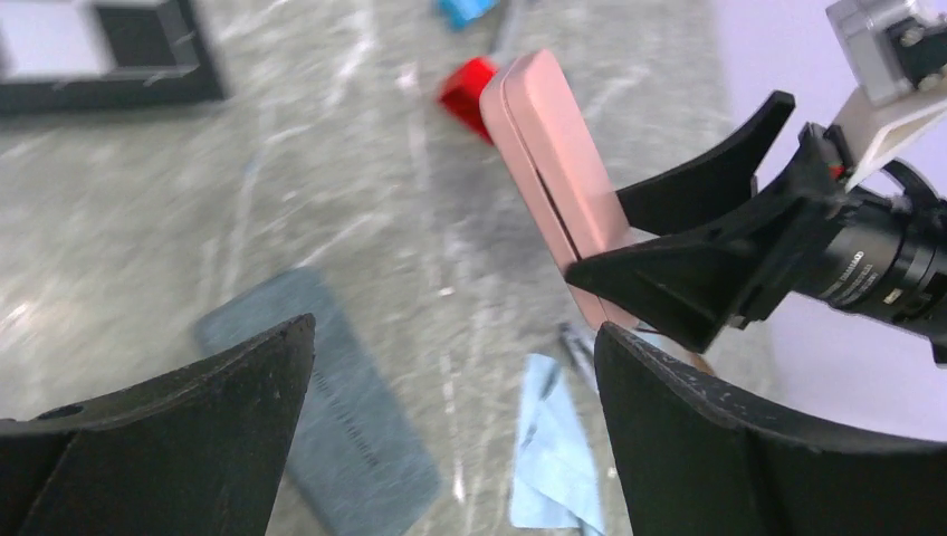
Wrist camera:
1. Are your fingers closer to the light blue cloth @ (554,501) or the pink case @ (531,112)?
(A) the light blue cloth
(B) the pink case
B
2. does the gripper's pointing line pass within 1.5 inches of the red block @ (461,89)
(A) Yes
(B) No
B
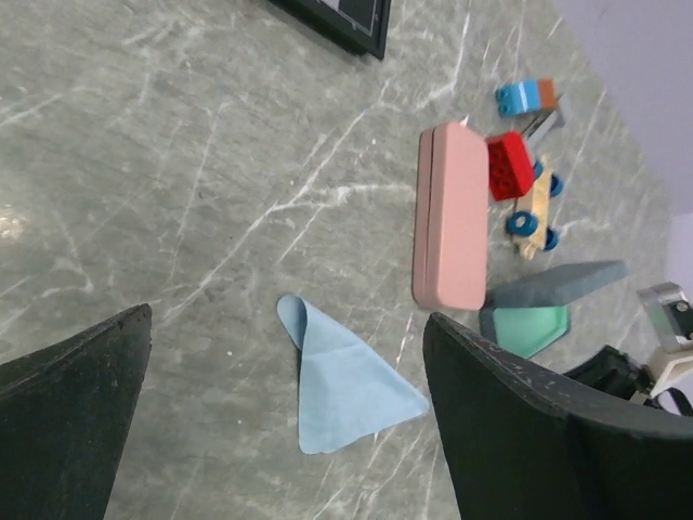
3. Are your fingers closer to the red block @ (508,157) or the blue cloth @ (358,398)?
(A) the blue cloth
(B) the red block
A
